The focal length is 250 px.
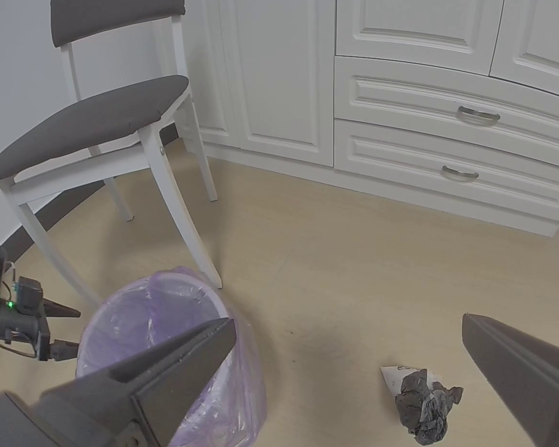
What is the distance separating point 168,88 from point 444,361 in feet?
2.532

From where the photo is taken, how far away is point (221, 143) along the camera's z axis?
1035 millimetres

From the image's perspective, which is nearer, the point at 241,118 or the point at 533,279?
the point at 533,279

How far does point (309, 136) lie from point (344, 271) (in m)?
0.446

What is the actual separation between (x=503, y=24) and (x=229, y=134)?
37.75 inches

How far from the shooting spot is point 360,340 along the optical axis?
47.9cm

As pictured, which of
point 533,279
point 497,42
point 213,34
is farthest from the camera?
point 213,34

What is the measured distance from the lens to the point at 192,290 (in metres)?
0.350

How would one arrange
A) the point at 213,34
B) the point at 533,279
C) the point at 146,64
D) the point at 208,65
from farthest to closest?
the point at 146,64 → the point at 208,65 → the point at 213,34 → the point at 533,279

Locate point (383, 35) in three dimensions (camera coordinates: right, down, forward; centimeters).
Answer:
(23.0, -45.4, 46.3)

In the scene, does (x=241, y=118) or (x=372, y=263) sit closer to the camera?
(x=372, y=263)

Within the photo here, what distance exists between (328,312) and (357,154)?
18.82 inches

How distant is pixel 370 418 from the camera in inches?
14.49

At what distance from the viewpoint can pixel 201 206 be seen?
0.892m

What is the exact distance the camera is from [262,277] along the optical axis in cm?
64.1

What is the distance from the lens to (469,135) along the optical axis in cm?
49.1

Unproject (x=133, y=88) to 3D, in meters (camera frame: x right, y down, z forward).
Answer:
(-0.357, -0.297, 0.513)

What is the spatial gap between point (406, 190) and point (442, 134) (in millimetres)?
235

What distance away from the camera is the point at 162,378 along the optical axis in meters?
0.059

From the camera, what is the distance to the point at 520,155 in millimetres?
436

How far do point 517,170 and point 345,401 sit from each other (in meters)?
0.704

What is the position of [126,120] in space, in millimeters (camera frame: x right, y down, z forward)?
(-228, -139, 328)

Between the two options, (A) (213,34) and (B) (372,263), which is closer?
(B) (372,263)
